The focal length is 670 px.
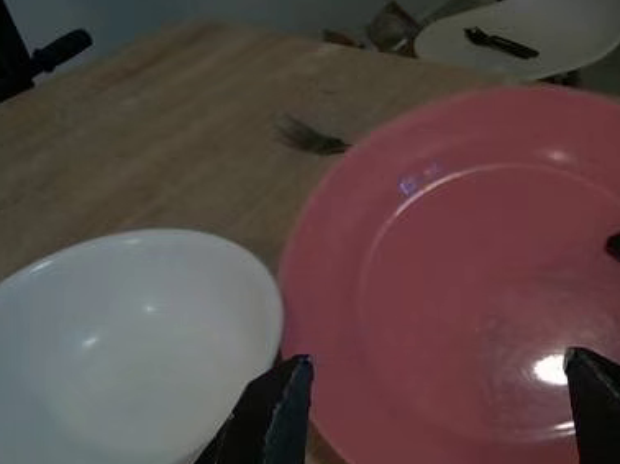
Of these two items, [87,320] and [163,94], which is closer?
[87,320]

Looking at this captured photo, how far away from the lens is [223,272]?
1.144 ft

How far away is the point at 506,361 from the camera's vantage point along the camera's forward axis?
295 mm

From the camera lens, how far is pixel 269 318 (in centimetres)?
30.9

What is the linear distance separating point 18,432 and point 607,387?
0.972 feet

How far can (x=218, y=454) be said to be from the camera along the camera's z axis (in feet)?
0.26

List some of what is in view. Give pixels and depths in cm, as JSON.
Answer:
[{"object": "pink plate", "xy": [535, 291], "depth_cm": 31.8}]

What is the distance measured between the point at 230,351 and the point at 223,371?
1.1 centimetres

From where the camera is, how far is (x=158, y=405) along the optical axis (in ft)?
1.05

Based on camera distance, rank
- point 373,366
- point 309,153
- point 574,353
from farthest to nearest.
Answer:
point 309,153, point 373,366, point 574,353

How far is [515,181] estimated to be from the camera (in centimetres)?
35.3

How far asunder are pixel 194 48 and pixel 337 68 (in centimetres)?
17.1

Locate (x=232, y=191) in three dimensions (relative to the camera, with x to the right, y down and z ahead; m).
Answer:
(-0.054, -0.028, 0.476)

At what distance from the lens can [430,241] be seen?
1.123ft

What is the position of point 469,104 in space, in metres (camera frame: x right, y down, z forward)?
(0.086, -0.069, 0.358)

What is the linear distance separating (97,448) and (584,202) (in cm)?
27.0

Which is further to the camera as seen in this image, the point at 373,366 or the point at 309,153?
the point at 309,153

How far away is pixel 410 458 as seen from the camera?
0.874 feet
